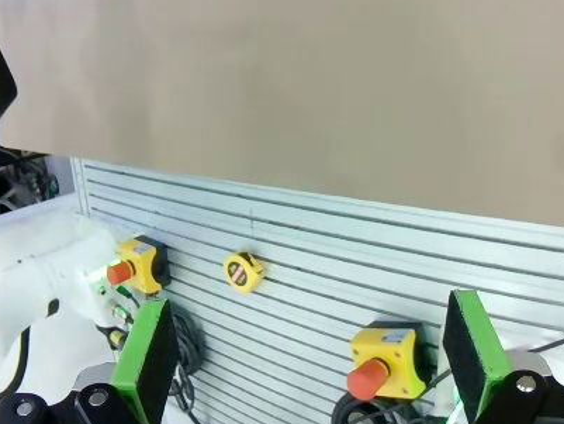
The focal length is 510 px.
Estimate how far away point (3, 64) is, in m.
0.484
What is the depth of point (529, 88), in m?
0.325
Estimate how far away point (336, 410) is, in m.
0.666
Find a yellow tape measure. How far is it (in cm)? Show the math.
Position in the image: (244, 271)
Edge pixels: (228, 257), (256, 284)
Span in pixels = sqrt((256 - 228)^2 + (284 - 257)^2) = 39 px
Physical span ≈ 5.8 cm
Distance from the camera = focal length * physical span / span in pixels = 510 * 5.8 / 39 = 75.8 cm
